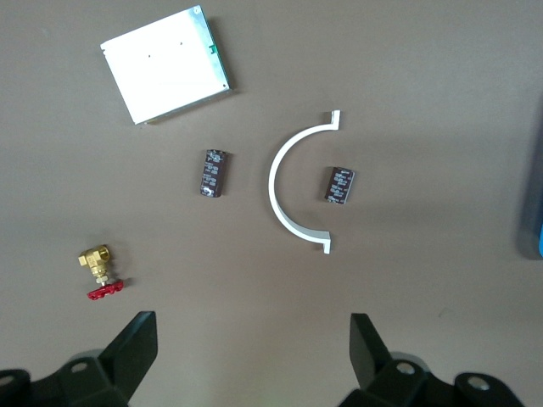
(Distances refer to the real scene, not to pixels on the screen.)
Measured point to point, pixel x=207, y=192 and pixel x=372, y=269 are 11 inches apart.
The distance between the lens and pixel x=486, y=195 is 19 inches.
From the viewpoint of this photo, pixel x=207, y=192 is 18 inches away.
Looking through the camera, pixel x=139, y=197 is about 19 inches away.
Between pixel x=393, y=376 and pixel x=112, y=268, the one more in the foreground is pixel x=393, y=376.
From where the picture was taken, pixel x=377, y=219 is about 19 inches away.
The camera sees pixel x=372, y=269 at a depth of 20 inches.
